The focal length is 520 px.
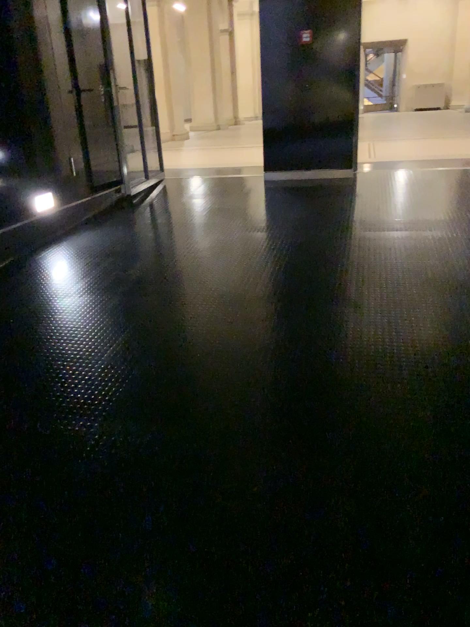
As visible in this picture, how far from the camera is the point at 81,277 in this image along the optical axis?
3.61m

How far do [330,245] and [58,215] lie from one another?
7.82ft

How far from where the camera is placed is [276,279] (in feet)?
10.9

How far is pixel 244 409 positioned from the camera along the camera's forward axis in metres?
2.11

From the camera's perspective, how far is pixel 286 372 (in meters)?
2.33

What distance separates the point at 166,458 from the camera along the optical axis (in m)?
1.88

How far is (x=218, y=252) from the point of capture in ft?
12.8

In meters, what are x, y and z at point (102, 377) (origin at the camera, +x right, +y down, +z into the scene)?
(-0.61, 0.33, 2.41)

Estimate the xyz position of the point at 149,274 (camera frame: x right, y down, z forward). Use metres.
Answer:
(-0.58, -0.22, 3.60)

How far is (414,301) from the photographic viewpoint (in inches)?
115

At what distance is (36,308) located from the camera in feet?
10.3

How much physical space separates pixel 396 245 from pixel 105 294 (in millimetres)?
2075

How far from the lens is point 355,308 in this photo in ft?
9.40

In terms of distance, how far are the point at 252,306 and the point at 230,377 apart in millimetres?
737

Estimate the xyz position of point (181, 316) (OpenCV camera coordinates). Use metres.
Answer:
(-0.30, 0.05, 2.94)

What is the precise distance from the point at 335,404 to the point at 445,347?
28.1 inches
